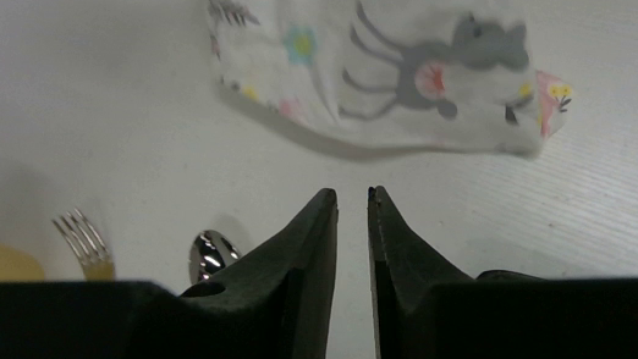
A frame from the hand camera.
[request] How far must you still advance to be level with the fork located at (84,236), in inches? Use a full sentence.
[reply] The forward offset of the fork located at (84,236) from the gripper's fingertips along the gripper's axis is 3.6 in.
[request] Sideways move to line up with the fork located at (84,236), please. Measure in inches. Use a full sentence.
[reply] Centering the tool tip on the fork located at (84,236) calls for a sideways translation of 8.1 in left.
